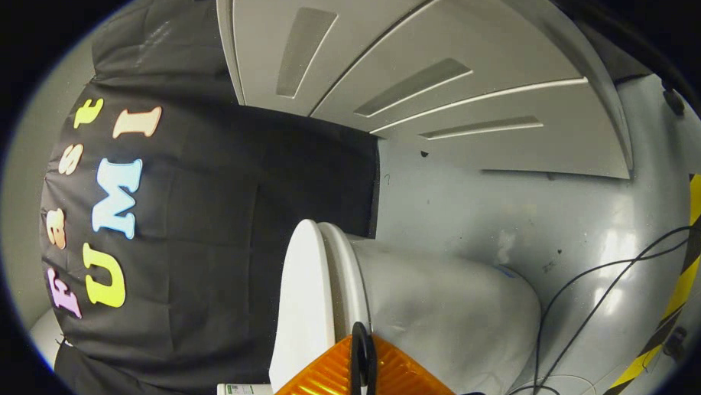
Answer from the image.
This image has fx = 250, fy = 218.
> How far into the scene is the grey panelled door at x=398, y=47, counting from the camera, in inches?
~7.2 in
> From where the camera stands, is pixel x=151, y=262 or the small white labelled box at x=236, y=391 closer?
The small white labelled box at x=236, y=391
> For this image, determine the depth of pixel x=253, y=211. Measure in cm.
~101.7 cm
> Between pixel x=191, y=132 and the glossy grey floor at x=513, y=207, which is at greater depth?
Pixel x=191, y=132
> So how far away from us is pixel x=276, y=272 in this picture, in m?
~0.998 m
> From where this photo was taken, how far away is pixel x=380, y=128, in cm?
~46.5 cm
